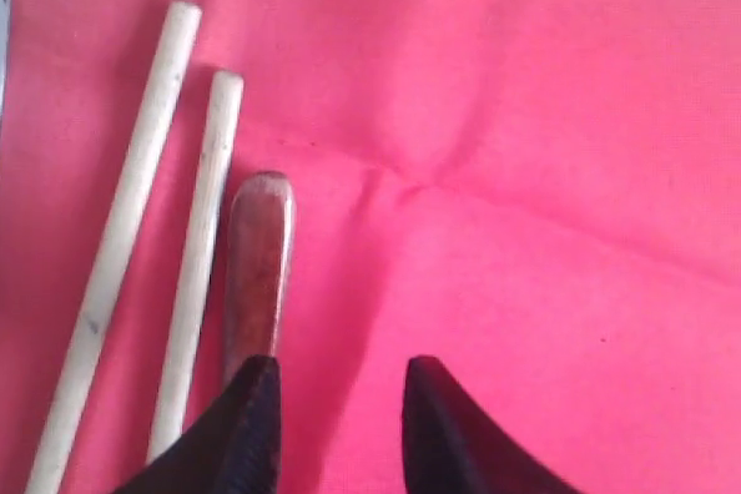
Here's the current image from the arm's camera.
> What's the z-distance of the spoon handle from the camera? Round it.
approx. 14cm
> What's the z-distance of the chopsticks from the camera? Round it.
approx. 14cm
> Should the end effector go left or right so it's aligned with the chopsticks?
left
